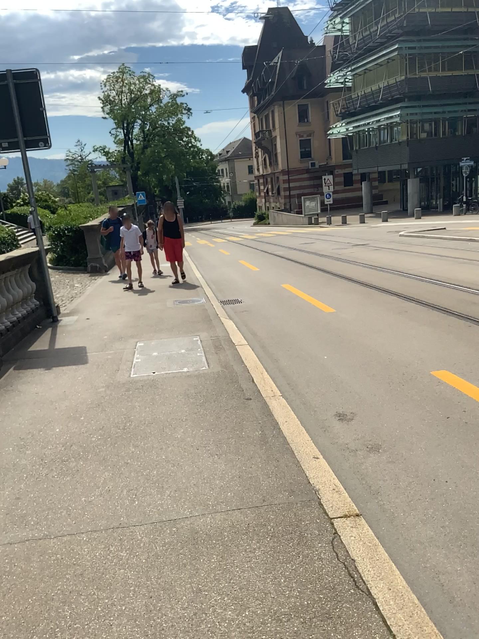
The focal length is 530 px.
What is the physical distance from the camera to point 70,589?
214 cm

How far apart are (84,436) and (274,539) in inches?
69.4

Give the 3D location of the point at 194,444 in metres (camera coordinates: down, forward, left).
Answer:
(0.84, 3.38, 0.28)

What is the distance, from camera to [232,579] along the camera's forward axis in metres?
2.11

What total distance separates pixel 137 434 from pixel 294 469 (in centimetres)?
119

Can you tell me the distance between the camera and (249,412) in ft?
12.6

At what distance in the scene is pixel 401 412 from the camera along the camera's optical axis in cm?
386

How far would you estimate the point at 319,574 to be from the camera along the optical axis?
6.93 feet

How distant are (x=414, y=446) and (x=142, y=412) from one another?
6.42 feet

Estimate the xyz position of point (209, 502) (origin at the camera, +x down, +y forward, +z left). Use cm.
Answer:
(95, 269, 15)

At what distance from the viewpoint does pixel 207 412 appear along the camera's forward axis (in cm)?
391

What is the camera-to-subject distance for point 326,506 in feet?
8.39

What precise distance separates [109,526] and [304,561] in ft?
3.13

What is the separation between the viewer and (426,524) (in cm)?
249

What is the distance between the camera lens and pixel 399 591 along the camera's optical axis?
2006mm

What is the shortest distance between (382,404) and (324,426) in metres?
0.57

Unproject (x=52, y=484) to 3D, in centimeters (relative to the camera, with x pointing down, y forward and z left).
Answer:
(96, 299, 104)
